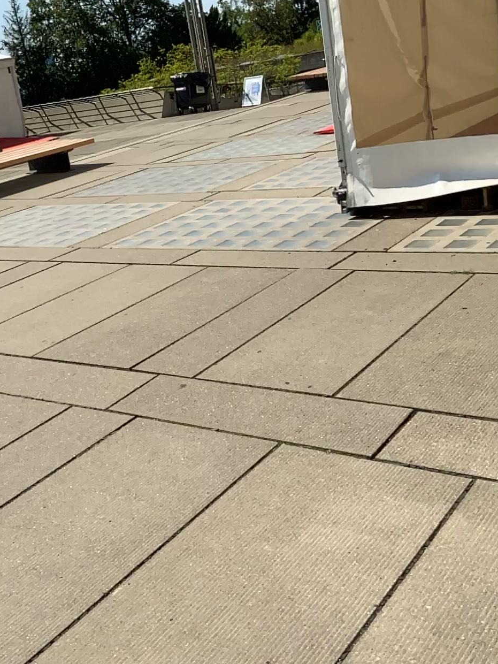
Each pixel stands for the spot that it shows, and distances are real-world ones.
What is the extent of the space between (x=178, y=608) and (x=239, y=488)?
66cm

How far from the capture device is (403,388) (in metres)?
3.63

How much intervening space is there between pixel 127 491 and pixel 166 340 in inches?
62.8

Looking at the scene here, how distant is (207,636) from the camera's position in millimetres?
2313

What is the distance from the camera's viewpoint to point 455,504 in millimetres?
2762

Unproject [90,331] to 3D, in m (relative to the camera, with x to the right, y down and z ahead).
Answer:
(-0.92, 0.00, 4.94)

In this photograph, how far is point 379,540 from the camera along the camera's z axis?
2.63 meters

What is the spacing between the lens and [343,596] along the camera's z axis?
2.40 m

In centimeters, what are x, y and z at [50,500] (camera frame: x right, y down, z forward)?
(-72, 61, 312)

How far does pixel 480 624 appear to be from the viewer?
222cm

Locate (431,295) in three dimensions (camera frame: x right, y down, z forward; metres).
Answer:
(0.98, -0.20, 4.65)

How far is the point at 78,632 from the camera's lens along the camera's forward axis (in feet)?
7.85

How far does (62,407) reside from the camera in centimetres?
394

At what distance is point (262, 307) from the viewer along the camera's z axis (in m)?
4.85
